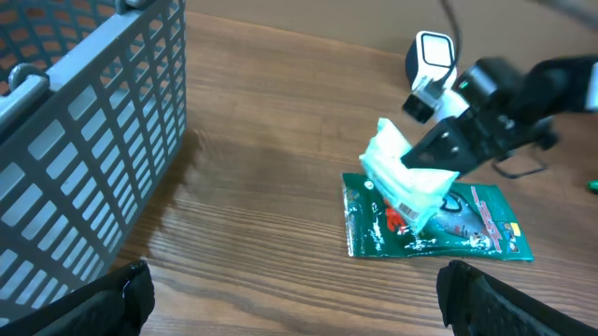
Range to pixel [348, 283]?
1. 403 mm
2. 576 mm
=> 1
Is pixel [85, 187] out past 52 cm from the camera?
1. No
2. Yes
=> 1
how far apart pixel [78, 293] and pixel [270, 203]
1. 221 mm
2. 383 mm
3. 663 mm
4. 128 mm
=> 2
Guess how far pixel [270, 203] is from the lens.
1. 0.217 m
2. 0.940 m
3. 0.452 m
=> 3
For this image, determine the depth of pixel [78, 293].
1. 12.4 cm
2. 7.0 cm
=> 2
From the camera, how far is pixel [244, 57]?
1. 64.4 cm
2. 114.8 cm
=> 1
